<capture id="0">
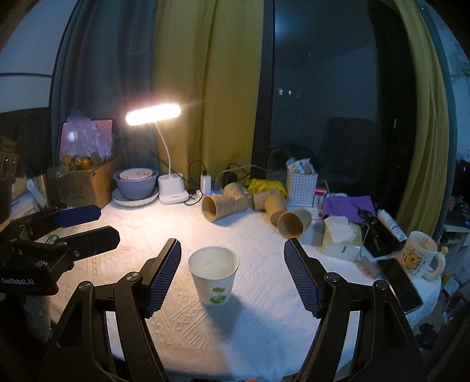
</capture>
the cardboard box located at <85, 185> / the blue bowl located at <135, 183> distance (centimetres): 17.5
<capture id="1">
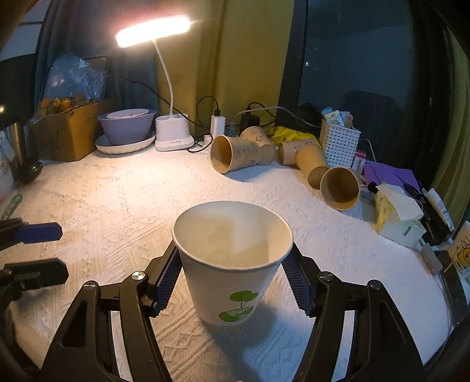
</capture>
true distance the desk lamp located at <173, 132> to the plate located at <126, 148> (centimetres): 13.5
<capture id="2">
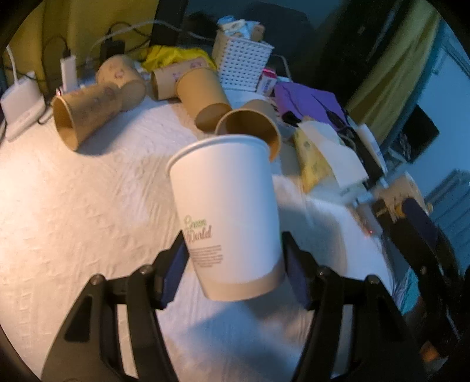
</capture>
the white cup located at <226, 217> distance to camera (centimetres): 8.7
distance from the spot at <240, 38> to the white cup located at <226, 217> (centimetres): 32.9
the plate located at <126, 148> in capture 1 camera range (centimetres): 37.1
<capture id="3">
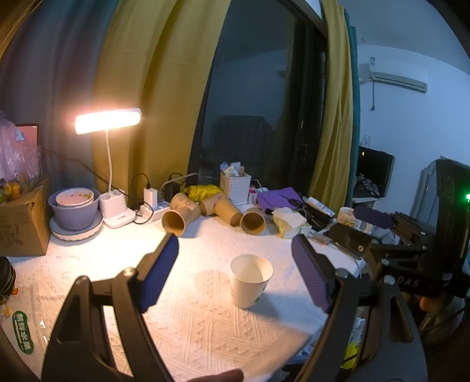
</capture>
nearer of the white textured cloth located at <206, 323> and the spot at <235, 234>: white textured cloth located at <206, 323>
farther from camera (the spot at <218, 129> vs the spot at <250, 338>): spot at <218, 129>
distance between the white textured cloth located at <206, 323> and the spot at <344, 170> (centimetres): 127.2
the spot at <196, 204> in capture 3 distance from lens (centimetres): 61.5
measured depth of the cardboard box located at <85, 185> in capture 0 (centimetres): 42.7
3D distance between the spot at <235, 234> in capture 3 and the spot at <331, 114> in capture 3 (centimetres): 106.8
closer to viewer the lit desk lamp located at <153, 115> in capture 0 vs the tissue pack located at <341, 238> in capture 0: tissue pack
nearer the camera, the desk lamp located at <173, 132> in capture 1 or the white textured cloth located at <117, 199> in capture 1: white textured cloth
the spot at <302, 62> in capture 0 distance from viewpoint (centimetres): 58.8
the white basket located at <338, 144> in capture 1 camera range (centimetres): 40.9
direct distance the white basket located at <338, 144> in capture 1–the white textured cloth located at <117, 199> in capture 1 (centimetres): 50.7
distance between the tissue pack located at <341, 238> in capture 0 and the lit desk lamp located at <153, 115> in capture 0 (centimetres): 54.9
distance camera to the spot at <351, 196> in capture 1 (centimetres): 26.4
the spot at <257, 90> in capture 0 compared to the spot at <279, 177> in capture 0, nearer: spot at <257, 90> in capture 0
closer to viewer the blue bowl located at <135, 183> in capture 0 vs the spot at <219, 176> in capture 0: blue bowl located at <135, 183> in capture 0
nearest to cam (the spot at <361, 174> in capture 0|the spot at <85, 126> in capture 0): spot at <85, 126> in capture 0
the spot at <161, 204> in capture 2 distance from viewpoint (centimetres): 16.1
